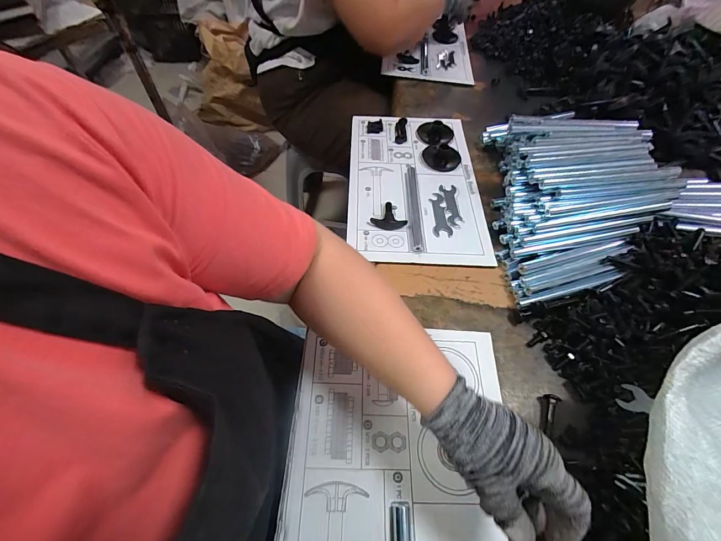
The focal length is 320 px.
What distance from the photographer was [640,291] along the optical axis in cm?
42.7

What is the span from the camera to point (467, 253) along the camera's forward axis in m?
0.491

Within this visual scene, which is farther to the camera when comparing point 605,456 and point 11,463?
point 605,456

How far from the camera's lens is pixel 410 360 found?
0.263m

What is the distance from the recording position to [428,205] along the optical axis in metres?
0.547

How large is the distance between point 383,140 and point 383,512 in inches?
23.34

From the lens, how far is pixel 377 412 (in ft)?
1.146

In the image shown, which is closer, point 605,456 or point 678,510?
point 678,510

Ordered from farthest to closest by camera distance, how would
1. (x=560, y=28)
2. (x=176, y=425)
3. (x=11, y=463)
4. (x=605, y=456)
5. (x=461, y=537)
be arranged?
1. (x=560, y=28)
2. (x=605, y=456)
3. (x=461, y=537)
4. (x=176, y=425)
5. (x=11, y=463)

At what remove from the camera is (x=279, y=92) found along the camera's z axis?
88.6cm

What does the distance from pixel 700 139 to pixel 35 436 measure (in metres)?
1.007

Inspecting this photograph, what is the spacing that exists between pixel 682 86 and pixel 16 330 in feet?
3.370

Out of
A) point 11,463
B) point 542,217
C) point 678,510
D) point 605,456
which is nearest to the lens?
point 11,463

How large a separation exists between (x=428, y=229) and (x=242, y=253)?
347 millimetres

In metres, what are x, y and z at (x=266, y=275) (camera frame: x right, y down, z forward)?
(-0.074, 0.004, 0.255)

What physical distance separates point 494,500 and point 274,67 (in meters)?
0.985

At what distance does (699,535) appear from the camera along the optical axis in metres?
0.218

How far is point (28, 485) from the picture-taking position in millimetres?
138

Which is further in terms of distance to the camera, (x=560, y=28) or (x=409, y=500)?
(x=560, y=28)

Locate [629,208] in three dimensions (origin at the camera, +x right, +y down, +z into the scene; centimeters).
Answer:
(37.7, -8.7, 45.4)

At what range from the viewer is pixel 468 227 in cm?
52.3

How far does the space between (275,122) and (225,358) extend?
0.867 metres

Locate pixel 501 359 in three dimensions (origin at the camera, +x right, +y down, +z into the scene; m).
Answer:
(0.178, 0.112, 0.410)
